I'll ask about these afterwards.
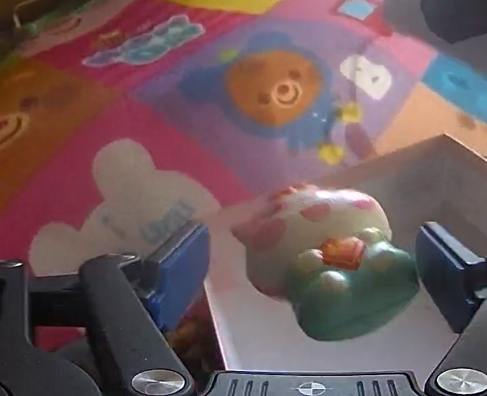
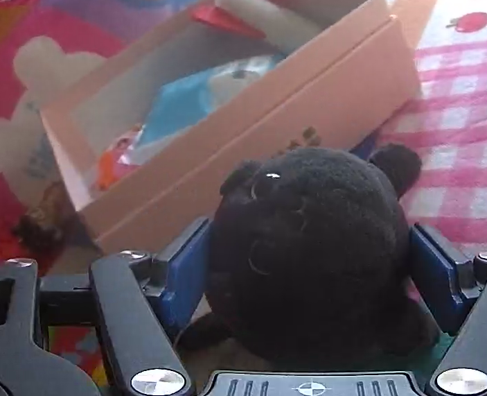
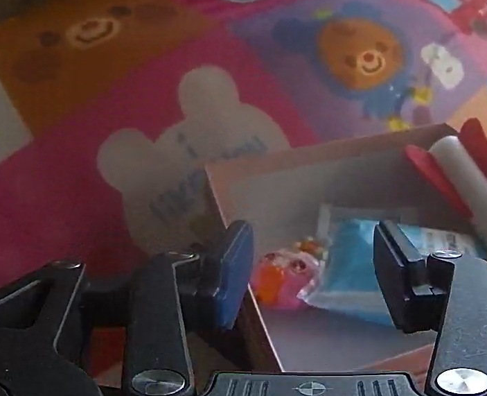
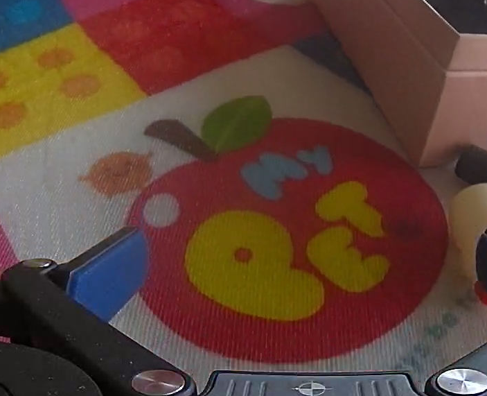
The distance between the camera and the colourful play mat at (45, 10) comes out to 12.3 inches.
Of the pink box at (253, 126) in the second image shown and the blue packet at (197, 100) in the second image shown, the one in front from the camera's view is the pink box.
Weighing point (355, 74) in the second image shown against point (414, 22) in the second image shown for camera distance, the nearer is point (355, 74) in the second image shown.
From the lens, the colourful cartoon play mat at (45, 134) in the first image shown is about 16.5 inches away.
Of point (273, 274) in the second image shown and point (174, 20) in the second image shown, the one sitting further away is point (174, 20) in the second image shown.
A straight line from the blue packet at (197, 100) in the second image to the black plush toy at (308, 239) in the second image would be 8.1 inches long.
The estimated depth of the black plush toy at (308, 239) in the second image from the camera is 4.7 inches.
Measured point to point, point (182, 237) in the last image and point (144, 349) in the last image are 4.7 inches apart.
